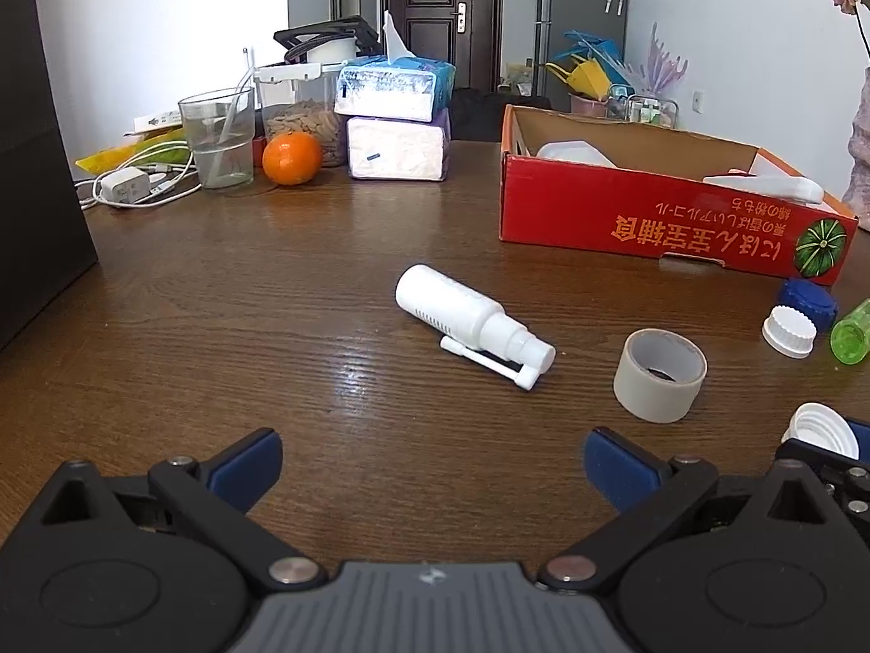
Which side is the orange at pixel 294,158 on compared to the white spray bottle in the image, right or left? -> left
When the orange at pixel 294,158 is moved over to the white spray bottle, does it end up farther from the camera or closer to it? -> closer
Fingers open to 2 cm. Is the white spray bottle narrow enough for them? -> No.
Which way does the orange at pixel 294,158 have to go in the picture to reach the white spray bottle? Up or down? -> down
